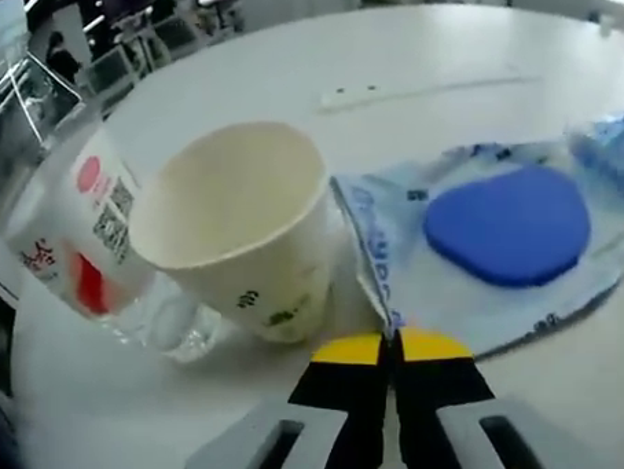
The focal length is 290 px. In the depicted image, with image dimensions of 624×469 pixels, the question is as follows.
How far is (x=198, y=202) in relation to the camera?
4.53 inches

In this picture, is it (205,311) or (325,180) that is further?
(205,311)

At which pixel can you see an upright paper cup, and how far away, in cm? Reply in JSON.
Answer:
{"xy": [239, 230], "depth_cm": 12.9}

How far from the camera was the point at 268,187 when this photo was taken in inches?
4.61

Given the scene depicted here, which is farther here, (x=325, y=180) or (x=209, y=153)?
(x=209, y=153)

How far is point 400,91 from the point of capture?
26.1 centimetres

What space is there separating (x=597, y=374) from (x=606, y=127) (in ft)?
0.644

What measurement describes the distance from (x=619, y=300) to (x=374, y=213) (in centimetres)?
15.3

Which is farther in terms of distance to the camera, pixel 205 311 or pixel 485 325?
pixel 205 311

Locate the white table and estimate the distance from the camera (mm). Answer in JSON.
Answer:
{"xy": [463, 48], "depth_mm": 328}

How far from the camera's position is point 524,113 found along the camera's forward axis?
0.665 feet

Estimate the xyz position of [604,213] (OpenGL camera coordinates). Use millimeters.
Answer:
(178, 8, -113)

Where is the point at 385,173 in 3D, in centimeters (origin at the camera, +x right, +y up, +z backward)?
(4.4, 3.7, -17.0)

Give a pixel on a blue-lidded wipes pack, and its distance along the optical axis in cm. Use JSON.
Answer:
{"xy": [498, 230], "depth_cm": 12.8}

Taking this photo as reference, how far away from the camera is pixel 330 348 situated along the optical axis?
0.300 ft

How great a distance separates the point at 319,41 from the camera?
444 mm

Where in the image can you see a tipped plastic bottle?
[58, 230]

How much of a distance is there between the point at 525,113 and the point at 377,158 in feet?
0.528

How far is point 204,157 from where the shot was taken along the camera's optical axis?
110 millimetres

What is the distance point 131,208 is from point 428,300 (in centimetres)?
13.2

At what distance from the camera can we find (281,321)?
107 mm
